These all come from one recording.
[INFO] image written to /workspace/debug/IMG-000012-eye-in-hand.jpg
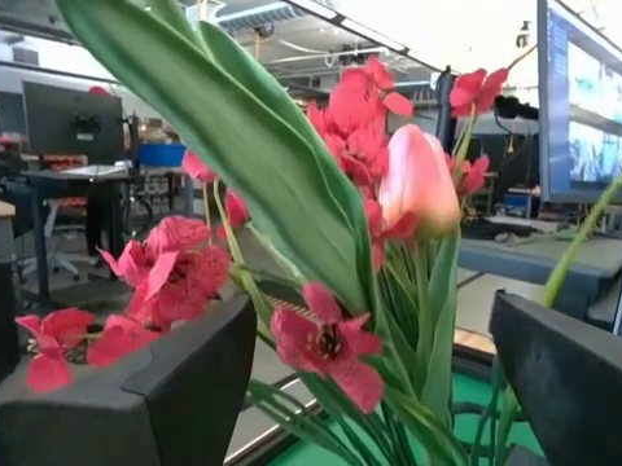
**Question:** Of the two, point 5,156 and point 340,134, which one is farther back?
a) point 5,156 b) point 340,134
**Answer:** a

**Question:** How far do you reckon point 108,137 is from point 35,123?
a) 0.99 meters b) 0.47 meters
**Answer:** b

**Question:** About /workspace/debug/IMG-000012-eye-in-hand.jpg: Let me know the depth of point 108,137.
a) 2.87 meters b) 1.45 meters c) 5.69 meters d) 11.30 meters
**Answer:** a

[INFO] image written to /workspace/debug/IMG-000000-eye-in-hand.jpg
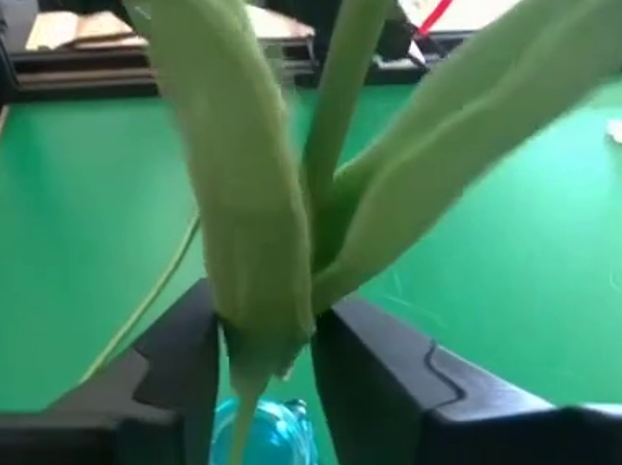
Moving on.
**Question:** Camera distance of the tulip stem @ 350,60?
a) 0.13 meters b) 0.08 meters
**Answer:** b

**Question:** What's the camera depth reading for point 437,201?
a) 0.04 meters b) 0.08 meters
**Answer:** b

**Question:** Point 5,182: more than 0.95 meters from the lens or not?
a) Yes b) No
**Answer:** b

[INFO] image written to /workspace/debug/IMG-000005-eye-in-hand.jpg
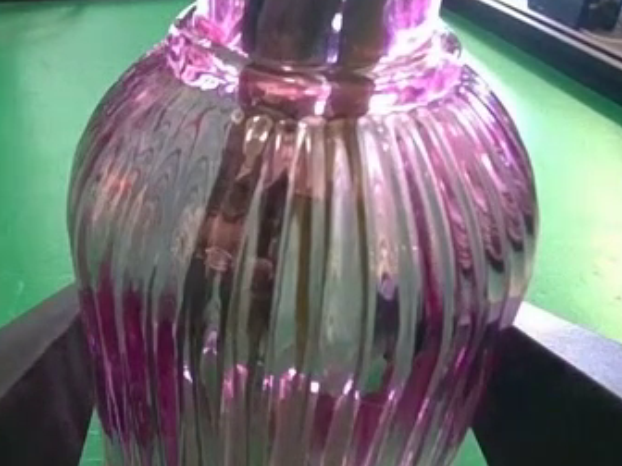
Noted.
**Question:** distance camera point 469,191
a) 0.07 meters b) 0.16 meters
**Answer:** a

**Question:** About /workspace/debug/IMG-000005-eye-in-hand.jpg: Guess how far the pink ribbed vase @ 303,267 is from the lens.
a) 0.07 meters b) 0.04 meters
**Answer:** a

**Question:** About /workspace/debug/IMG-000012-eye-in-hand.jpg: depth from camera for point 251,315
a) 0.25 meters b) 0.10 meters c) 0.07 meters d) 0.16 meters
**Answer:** b

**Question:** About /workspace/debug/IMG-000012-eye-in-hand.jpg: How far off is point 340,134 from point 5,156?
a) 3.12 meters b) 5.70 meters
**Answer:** a

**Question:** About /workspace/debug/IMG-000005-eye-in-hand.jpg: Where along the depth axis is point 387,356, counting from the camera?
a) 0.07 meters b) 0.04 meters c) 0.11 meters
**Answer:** a

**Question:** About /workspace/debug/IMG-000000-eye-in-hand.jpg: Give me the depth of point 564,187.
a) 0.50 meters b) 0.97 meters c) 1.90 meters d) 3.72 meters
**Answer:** a

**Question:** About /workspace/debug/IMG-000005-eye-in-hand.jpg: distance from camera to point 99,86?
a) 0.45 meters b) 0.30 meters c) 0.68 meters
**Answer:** b

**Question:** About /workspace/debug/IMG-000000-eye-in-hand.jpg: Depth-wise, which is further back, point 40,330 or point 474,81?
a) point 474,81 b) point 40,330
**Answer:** b

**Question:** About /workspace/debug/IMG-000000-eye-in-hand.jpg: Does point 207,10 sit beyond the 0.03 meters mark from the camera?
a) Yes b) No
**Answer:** a

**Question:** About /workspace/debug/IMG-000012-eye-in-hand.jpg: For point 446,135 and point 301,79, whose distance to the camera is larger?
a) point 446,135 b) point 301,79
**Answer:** b

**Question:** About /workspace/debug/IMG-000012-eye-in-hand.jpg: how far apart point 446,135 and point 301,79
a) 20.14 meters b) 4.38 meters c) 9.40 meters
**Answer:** b

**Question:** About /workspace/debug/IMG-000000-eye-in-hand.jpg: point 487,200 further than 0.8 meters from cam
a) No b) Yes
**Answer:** a

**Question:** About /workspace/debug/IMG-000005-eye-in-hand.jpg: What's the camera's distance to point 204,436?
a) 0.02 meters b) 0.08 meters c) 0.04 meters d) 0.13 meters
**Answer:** b

